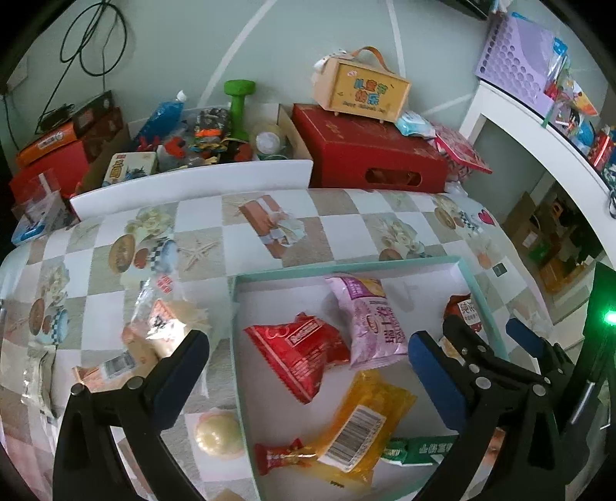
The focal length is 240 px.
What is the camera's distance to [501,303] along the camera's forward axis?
266 millimetres

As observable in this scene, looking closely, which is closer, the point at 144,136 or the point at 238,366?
the point at 238,366

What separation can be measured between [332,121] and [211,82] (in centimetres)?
30.4

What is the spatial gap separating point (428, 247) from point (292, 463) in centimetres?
31.5

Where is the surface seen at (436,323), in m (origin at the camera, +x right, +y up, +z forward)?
(0.151, -0.067, 0.241)

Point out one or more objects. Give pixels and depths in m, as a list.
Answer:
- pink packet (370, 320): 0.186 m
- yellow packet (362, 420): 0.136 m
- teal-rimmed white tray (347, 267): 0.237 m
- round pastry (218, 437): 0.125 m
- red packet (298, 353): 0.158 m

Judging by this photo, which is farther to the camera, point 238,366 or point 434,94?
point 434,94

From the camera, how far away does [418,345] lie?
96 mm

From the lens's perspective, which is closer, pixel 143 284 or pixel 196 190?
pixel 143 284

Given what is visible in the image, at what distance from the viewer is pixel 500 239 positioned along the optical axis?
1.192 feet

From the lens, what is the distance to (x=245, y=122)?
1.624 ft

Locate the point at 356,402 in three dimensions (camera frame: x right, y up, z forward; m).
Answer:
(0.036, -0.100, 0.150)

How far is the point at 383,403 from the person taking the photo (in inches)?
5.73

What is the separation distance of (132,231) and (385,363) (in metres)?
0.317

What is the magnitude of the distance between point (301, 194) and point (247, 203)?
0.079m

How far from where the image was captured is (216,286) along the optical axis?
0.755ft

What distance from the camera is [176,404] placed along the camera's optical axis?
0.221ft

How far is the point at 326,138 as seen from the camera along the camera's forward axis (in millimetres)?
374
